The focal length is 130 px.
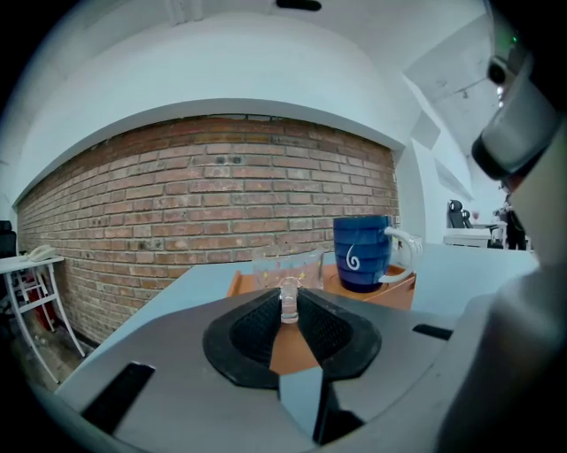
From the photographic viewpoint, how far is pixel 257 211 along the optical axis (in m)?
0.544

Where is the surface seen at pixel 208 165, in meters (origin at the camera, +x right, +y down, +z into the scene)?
(-0.326, -0.251, 0.493)

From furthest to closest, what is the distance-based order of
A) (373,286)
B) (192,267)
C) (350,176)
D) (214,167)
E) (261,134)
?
(350,176) > (261,134) > (214,167) > (192,267) > (373,286)

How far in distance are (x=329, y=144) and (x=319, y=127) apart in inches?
4.35

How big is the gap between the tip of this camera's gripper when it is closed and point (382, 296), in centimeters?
10.5

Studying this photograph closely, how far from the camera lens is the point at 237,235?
1.718 ft

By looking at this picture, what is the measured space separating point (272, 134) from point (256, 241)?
506mm

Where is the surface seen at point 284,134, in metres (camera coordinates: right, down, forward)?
(-0.006, -0.438, 0.576)

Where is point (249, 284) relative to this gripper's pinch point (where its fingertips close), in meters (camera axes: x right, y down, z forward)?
(-0.062, 0.034, 0.075)

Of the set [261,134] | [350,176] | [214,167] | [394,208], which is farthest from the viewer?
[394,208]

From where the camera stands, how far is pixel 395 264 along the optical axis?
0.362 m

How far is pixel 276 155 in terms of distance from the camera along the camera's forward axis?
567 mm

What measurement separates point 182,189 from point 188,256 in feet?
0.902

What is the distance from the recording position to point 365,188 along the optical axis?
69.7 cm

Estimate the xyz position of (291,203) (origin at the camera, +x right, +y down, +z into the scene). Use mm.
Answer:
(26, -94, 583)

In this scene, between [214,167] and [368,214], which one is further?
[368,214]

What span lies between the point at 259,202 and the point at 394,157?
1019 millimetres

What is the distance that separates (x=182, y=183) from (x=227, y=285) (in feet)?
1.494

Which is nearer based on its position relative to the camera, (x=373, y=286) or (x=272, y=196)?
(x=373, y=286)

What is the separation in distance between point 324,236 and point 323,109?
599mm

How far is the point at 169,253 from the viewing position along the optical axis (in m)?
0.447

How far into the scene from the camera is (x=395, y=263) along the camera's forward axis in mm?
369

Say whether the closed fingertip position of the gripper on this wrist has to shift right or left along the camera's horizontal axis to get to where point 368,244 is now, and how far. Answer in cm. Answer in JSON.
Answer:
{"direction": "right", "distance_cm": 7.7}

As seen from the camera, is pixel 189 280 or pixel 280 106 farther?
pixel 280 106

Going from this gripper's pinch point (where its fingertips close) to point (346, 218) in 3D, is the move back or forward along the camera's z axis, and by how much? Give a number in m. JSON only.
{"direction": "forward", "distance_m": 0.030}

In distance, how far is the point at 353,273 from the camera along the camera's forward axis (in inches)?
5.46

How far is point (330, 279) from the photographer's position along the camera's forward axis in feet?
0.587
